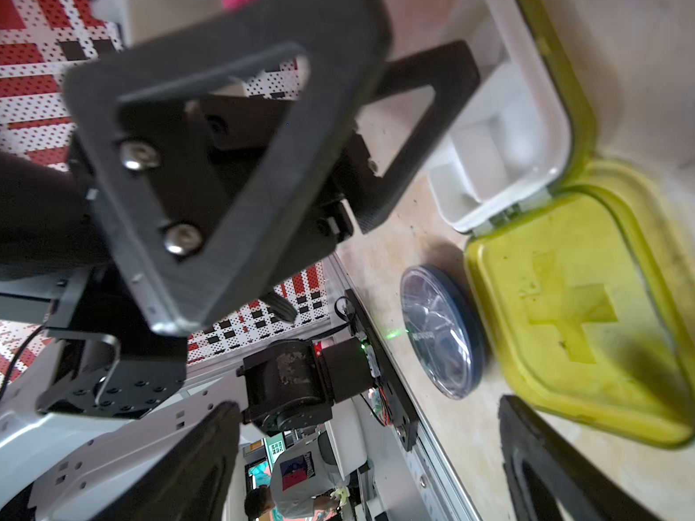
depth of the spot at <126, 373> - 18 cm
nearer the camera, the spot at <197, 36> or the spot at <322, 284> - the spot at <197, 36>
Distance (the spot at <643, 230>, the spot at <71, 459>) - 44 cm
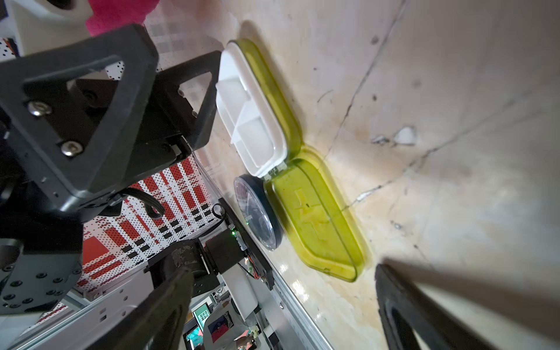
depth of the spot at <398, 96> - 6 cm
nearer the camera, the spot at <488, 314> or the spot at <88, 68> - the spot at <488, 314>
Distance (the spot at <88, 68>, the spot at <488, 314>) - 18 cm
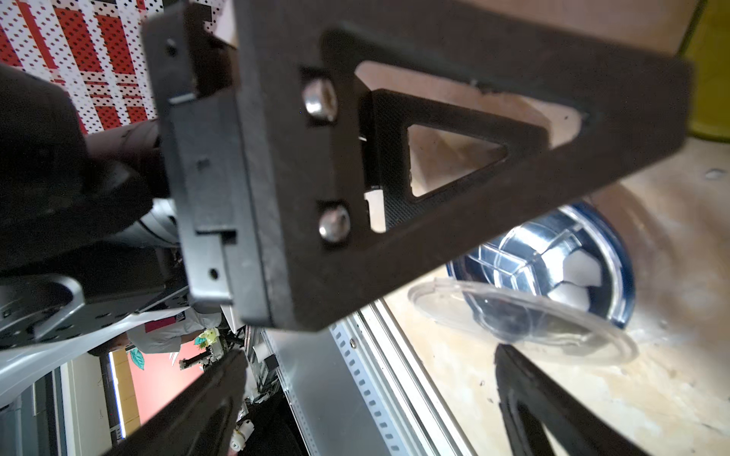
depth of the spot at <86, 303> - 11 cm
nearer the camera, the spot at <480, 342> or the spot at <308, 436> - the spot at <480, 342>
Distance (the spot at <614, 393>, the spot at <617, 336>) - 3 cm
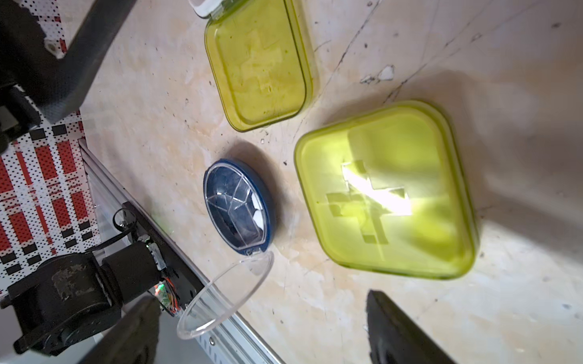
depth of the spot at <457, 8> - 10 cm
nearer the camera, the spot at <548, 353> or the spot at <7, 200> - the spot at <548, 353>
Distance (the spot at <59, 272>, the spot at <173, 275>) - 12 cm
